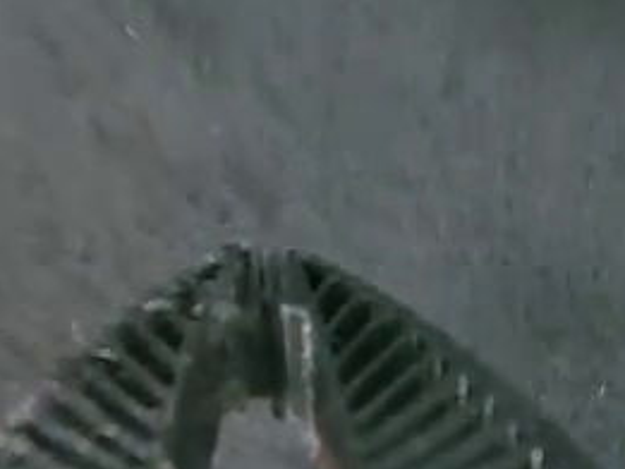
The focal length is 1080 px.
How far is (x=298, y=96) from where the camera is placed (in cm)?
17.8

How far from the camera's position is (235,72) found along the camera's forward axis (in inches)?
6.99

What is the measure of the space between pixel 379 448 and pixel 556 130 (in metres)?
0.09

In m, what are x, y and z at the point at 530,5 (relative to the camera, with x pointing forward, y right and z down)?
(0.169, 0.035, -0.036)

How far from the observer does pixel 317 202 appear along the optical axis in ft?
0.61

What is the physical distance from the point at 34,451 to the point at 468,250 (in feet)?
0.34

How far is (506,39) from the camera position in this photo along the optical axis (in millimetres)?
172

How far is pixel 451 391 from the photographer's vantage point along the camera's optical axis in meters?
0.11

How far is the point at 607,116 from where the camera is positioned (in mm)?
176

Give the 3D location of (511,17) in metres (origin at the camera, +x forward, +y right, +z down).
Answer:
(0.170, 0.032, -0.034)

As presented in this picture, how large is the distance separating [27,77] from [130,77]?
17mm

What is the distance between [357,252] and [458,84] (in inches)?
1.36

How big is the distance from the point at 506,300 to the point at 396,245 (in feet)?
0.07

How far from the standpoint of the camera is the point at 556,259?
18.7 cm

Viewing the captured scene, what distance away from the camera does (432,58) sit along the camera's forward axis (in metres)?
0.17

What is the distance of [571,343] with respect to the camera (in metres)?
0.19

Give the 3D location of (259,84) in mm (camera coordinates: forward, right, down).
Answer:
(178, -9, -25)
